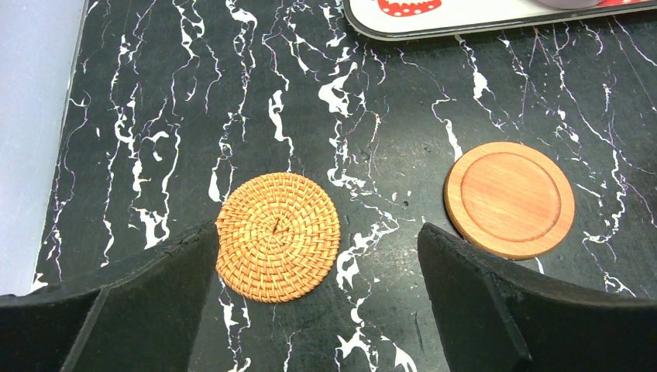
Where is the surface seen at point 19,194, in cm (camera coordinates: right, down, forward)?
(-26.9, 0.4, 29.3)

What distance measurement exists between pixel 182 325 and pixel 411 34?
28.5 centimetres

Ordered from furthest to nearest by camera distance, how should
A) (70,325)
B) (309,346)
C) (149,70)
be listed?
1. (149,70)
2. (309,346)
3. (70,325)

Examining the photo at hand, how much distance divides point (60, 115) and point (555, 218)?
0.436 m

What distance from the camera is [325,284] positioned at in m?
0.241

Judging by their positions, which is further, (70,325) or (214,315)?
(214,315)

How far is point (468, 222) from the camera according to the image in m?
0.239

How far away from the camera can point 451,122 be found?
276 mm

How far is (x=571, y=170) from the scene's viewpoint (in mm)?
253

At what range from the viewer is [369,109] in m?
0.288

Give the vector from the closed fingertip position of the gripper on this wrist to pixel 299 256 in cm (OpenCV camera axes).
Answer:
(-1.4, 3.1, 9.4)

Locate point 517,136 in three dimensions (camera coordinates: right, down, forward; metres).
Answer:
(0.156, -0.042, 0.266)

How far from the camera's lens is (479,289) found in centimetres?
9.2

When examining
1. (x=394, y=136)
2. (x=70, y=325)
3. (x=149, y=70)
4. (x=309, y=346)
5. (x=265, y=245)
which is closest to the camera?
(x=70, y=325)

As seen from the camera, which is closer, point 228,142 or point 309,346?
point 309,346

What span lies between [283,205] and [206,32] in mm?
209

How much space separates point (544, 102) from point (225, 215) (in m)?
0.275

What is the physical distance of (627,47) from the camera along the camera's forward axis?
28.6cm

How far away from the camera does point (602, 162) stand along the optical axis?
0.827 ft

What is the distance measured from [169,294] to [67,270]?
0.226 m

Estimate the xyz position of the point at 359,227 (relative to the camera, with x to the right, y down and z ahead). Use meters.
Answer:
(0.028, 0.029, 0.253)

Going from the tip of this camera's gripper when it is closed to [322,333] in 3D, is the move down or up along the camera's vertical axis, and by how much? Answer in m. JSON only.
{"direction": "down", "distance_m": 0.081}

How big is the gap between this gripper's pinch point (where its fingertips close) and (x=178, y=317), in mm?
65

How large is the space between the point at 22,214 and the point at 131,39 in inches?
7.75

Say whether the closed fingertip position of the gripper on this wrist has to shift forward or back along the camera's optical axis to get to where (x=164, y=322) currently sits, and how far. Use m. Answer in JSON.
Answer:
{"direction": "back", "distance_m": 0.050}

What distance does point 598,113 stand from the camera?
0.267 m

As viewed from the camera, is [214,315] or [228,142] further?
[228,142]
